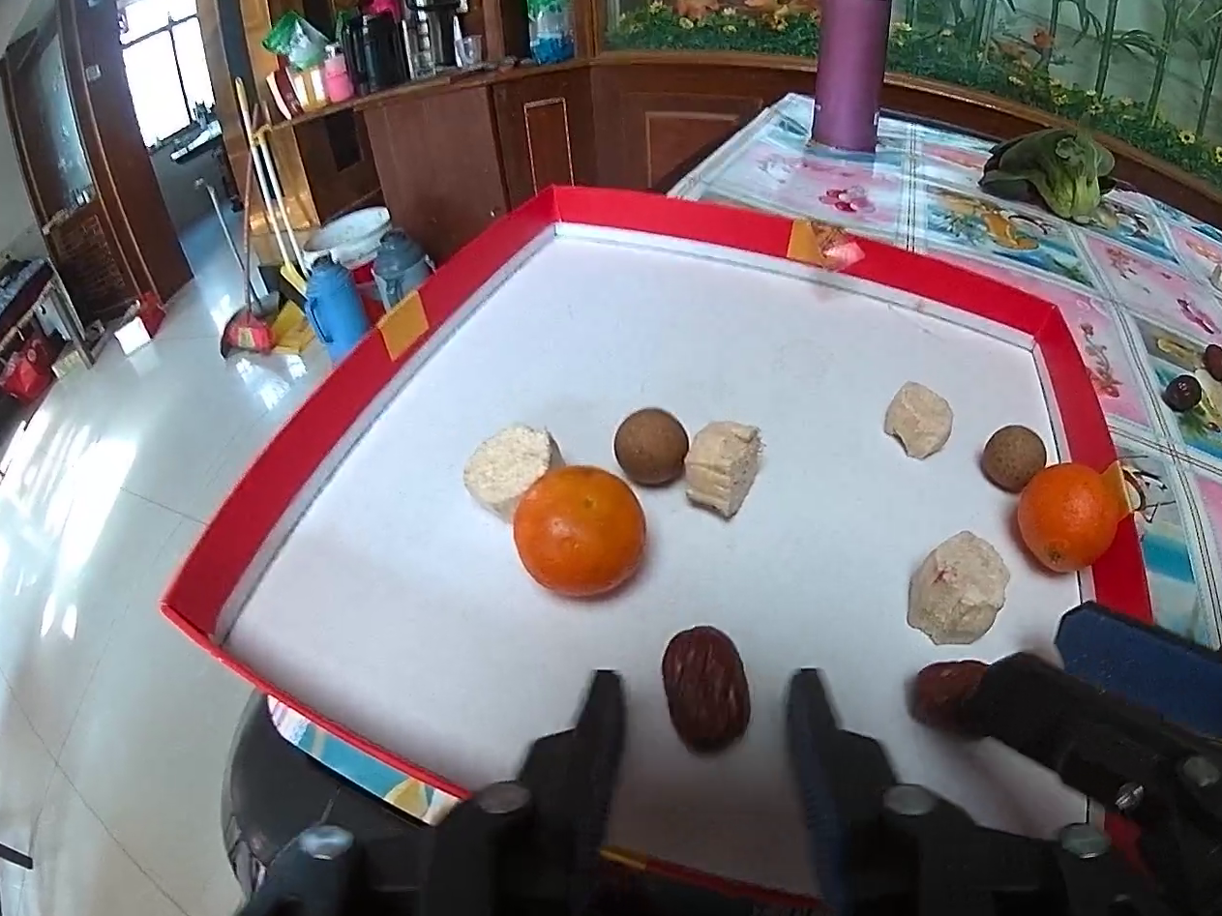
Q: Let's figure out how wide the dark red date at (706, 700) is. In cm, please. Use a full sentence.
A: For the dark red date at (706, 700), the width is 1.8 centimetres.
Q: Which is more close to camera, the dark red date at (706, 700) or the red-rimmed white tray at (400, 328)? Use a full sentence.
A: Of the dark red date at (706, 700) and the red-rimmed white tray at (400, 328), the one in front from the camera's view is the dark red date.
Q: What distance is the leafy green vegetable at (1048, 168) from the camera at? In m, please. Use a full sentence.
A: The depth of the leafy green vegetable at (1048, 168) is 0.363 metres.
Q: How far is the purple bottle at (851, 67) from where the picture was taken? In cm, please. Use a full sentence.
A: The range from the camera to the purple bottle at (851, 67) is 39.1 centimetres.
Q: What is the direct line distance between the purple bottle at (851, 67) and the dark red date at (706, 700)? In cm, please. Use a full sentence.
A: The purple bottle at (851, 67) and the dark red date at (706, 700) are 54.1 centimetres apart.
